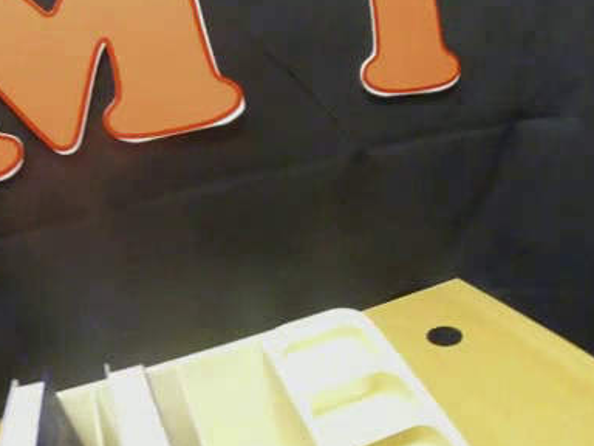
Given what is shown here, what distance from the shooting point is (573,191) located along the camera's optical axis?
2.631 feet

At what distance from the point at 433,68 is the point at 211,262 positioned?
0.415 meters

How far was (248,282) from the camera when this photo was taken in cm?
64.4

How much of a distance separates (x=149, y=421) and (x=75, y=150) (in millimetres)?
343

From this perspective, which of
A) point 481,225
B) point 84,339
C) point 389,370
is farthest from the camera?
point 481,225

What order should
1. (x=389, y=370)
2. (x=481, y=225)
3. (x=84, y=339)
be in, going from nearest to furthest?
(x=389, y=370), (x=84, y=339), (x=481, y=225)

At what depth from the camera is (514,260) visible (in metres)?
0.813

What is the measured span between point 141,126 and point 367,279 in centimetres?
40.4

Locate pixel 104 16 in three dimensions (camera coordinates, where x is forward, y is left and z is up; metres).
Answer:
(0.449, 0.182, 0.252)

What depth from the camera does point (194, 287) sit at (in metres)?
0.615

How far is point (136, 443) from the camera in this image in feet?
0.877

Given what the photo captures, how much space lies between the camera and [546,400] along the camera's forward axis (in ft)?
1.785

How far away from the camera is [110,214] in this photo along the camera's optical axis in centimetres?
53.5

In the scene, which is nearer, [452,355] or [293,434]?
[293,434]

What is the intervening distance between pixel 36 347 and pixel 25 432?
0.336 m

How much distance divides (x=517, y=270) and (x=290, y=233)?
449mm

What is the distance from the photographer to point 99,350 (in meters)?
0.597

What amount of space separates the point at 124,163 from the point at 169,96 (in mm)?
97

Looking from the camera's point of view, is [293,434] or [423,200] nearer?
[293,434]

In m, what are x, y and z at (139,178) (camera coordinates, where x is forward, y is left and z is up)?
(0.533, 0.171, 0.059)

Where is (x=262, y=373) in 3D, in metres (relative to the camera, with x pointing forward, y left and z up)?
(0.457, 0.031, -0.164)

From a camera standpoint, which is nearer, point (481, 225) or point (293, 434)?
point (293, 434)

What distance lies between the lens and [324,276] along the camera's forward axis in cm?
68.9
